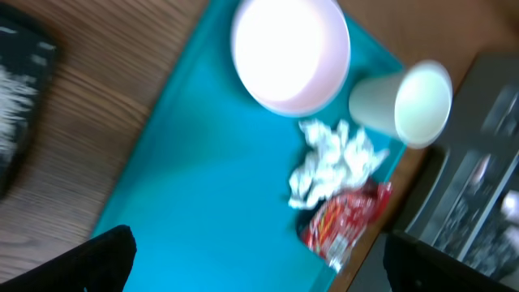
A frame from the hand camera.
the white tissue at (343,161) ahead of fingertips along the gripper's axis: 7.9 in
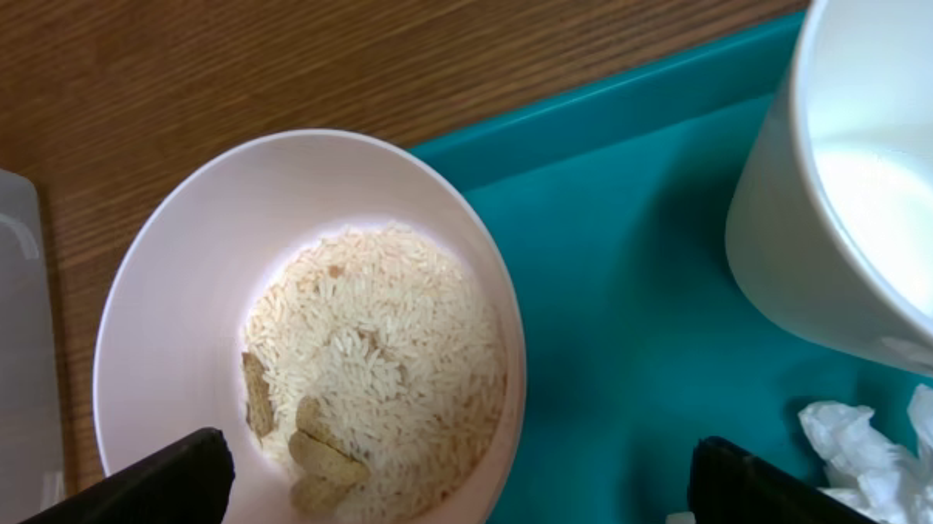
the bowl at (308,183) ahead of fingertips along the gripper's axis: 2.8 in
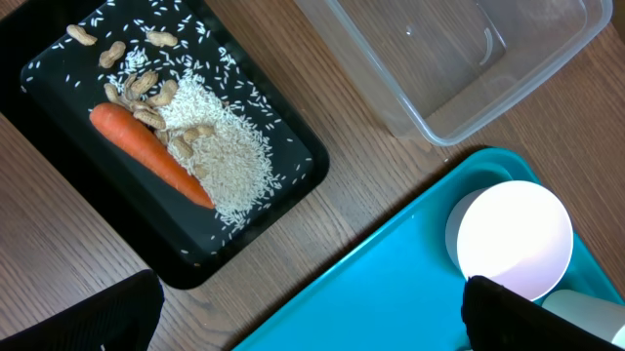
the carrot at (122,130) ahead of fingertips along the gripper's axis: 7.8 in
